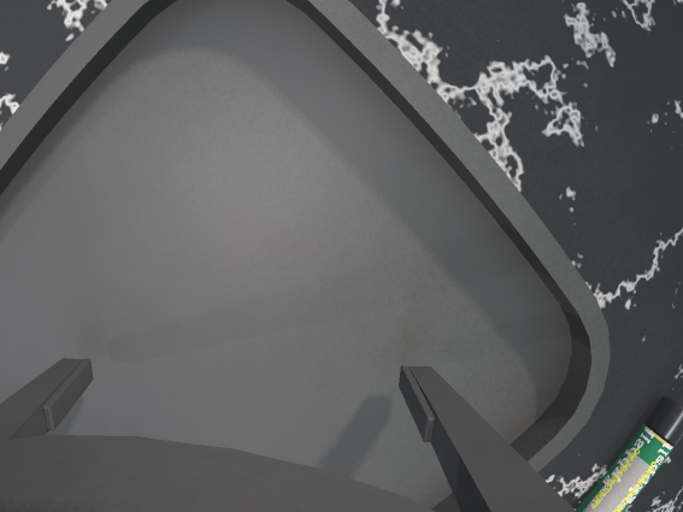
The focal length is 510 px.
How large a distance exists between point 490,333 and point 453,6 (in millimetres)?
92

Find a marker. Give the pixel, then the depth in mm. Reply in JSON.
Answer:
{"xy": [635, 465], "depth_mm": 152}

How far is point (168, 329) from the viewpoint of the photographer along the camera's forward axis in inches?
5.16

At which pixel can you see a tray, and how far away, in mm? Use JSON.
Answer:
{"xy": [247, 247], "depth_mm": 129}

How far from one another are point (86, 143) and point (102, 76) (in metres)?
0.02

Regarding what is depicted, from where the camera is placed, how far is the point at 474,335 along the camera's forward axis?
142 mm

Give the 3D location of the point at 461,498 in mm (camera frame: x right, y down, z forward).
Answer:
(23, 44, 86)

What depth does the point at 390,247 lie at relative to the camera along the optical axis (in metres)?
0.13

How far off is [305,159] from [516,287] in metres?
0.07

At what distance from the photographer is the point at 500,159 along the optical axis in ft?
0.45

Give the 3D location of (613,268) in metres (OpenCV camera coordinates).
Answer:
(0.087, 0.004, 0.148)

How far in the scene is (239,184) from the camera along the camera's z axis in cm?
12.6

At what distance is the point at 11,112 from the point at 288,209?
8.3 centimetres

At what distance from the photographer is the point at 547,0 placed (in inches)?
5.06

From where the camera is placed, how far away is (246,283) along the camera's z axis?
0.430 ft

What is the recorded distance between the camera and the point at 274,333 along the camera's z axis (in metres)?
0.14
